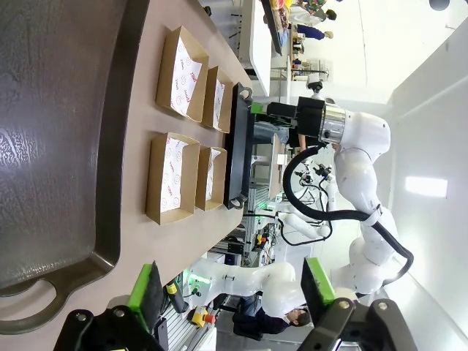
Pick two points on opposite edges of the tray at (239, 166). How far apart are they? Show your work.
Real span ~ 40.8 cm
Edges: (234, 207), (242, 85)
Span in the image = sqrt((242 - 234)**2 + (207 - 85)**2) = 122 px
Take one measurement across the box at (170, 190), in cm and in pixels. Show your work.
Real span ~ 15.7 cm
Edges: (168, 222), (176, 134)
Span in the image = sqrt((176 - 168)**2 + (222 - 134)**2) = 88 px
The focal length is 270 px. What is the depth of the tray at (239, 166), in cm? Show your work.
Depth = focal length * real span / span in the image = 270 * 40.8 / 122 = 90.3 cm
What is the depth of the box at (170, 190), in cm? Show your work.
Depth = focal length * real span / span in the image = 270 * 15.7 / 88 = 48.2 cm
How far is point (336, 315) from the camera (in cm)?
8.3
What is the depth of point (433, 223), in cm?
234.6
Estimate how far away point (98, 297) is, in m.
0.289
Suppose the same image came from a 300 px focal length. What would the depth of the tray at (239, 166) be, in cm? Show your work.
Depth = focal length * real span / span in the image = 300 * 40.8 / 122 = 100.3 cm
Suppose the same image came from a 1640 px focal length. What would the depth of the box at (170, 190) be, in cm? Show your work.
Depth = focal length * real span / span in the image = 1640 * 15.7 / 88 = 292.6 cm
